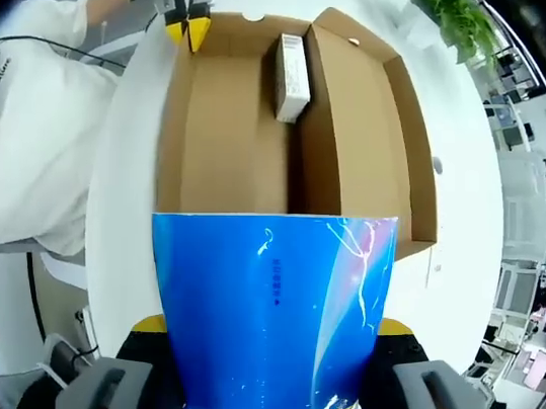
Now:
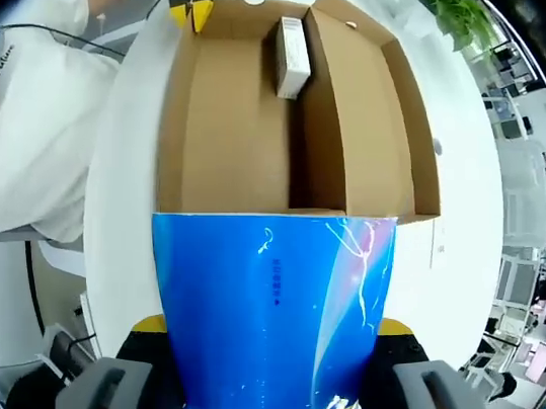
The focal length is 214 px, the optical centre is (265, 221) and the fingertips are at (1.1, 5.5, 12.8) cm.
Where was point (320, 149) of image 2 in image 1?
[317, 177]
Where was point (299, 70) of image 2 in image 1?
[298, 95]
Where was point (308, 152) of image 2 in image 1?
[306, 177]
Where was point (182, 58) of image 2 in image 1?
[179, 76]
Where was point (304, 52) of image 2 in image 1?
[304, 73]
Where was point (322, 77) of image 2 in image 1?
[321, 101]
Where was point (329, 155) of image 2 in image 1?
[326, 180]
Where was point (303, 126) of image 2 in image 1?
[301, 151]
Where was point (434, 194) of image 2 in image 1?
[431, 219]
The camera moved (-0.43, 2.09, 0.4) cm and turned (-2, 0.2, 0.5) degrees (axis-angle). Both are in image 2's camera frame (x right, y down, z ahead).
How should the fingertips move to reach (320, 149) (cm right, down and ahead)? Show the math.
Match in image 1: (317, 177)
Lens distortion: too large to triangulate
Estimated depth ≈ 21.3 cm
Right of the camera ≈ 5.9 cm
Down from the camera ≈ -7.7 cm
From the fingertips = (right, down, depth) − fingertips = (5.9, -7.7, 21.3) − (1.1, 5.5, 12.8) = (4.8, -13.2, 8.5) cm
Between the fingers? no
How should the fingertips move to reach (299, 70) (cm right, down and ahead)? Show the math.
Match in image 1: (298, 95)
Lens distortion: too large to triangulate
Estimated depth ≈ 19.2 cm
Right of the camera ≈ 3.8 cm
Down from the camera ≈ -16.8 cm
From the fingertips = (right, down, depth) − fingertips = (3.8, -16.8, 19.2) − (1.1, 5.5, 12.8) = (2.7, -22.3, 6.4) cm
Between the fingers? no
